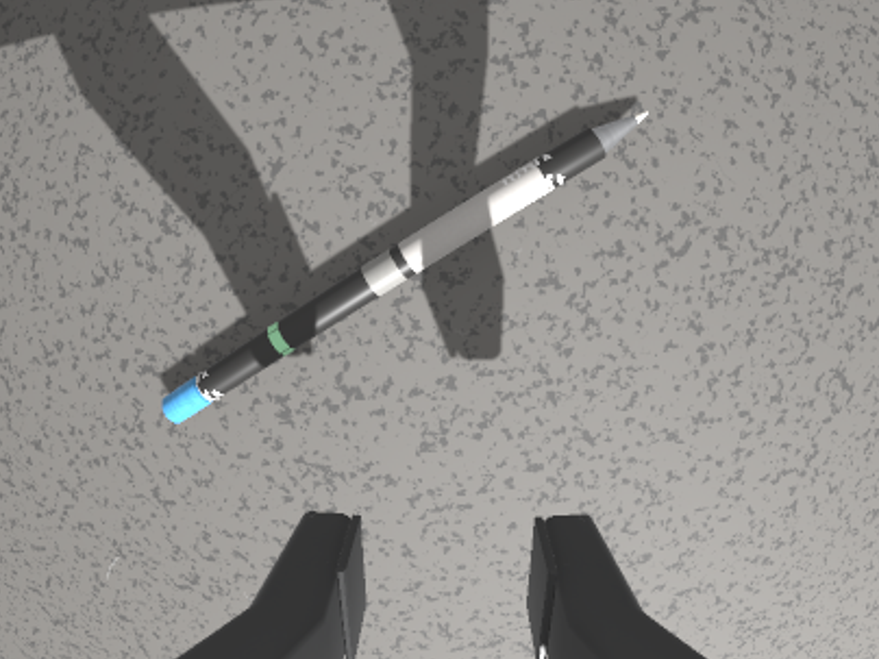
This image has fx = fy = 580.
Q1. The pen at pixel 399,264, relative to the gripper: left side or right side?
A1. That's left.

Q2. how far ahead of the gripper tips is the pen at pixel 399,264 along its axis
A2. 32 millimetres more.

